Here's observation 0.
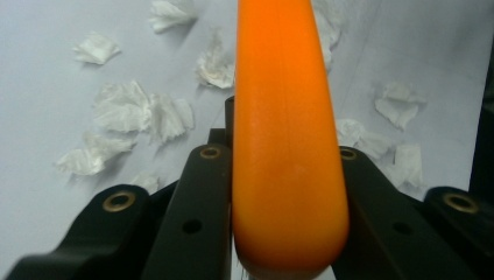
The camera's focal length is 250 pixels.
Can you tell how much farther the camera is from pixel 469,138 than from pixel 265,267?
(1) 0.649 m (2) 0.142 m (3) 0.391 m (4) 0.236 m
2

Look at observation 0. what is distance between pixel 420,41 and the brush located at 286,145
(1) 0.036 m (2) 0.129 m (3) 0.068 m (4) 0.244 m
4

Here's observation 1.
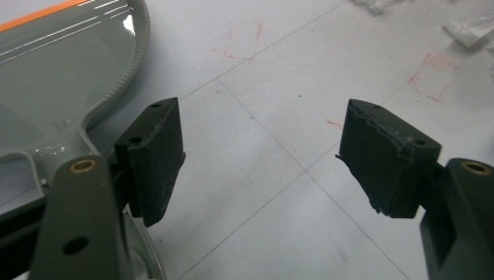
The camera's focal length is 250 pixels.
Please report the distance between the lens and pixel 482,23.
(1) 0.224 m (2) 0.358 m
1

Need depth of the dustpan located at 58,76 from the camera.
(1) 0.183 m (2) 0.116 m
1

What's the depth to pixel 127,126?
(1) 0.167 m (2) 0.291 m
1

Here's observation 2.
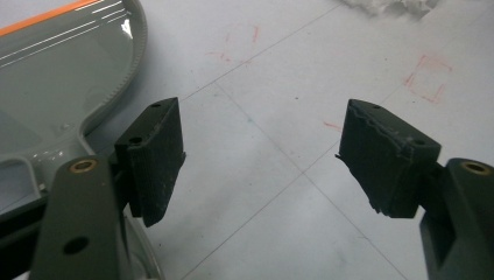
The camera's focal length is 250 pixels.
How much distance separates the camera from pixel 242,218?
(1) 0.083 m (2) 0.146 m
2

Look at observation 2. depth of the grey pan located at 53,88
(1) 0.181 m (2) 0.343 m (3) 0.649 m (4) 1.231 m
1

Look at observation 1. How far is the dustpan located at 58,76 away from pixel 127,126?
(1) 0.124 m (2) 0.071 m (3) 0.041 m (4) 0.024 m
2

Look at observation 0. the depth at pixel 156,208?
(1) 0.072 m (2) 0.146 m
1

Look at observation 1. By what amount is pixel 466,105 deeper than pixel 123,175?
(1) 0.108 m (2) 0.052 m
1

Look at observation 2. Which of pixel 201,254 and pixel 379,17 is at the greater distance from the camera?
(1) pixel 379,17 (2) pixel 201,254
1

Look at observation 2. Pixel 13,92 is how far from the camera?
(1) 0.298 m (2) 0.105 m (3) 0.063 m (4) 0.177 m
4

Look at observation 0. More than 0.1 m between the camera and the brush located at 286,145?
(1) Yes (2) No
2

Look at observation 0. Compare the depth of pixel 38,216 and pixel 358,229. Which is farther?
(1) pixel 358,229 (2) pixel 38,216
2

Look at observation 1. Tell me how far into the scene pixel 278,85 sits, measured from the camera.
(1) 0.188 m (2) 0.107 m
1

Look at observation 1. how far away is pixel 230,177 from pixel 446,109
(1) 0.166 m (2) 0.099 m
1

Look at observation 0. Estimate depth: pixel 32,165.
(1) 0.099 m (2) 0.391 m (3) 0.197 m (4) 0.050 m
3

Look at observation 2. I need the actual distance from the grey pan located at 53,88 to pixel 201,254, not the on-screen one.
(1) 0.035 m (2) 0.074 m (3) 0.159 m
3

